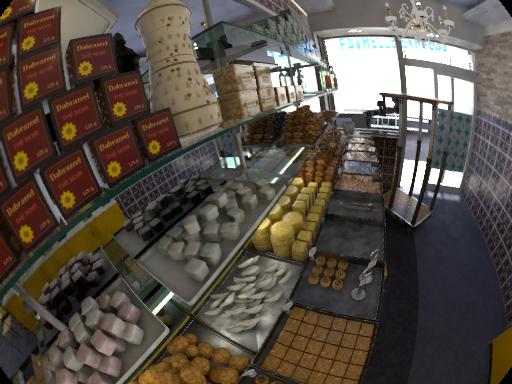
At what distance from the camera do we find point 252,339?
0.543 metres

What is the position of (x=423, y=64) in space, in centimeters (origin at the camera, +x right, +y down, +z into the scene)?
(238.5, -181.6, 142.5)

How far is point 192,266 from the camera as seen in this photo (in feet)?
1.248

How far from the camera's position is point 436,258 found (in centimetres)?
128.5

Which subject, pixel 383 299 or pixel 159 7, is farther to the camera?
pixel 383 299

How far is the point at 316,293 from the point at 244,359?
1.272ft

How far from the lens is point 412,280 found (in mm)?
1236

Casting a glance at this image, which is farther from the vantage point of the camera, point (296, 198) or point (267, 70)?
point (296, 198)

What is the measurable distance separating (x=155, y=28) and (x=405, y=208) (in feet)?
9.256

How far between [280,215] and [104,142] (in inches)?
34.58

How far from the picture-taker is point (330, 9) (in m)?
1.438

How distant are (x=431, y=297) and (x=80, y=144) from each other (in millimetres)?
2302

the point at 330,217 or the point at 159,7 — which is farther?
the point at 330,217

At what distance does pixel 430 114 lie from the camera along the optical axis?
360.5 cm

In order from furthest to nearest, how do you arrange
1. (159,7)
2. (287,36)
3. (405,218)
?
(405,218)
(287,36)
(159,7)

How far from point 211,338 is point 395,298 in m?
1.621

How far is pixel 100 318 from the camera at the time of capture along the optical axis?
0.761 ft

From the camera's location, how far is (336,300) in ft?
2.003

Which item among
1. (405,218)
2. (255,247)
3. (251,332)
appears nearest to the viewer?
(251,332)

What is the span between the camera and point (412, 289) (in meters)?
1.160

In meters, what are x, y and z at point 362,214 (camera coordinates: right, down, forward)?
(0.646, 0.136, 1.001)

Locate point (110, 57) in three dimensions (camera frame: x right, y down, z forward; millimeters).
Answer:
(-206, -190, 157)

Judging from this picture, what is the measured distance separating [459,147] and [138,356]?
3.867 meters
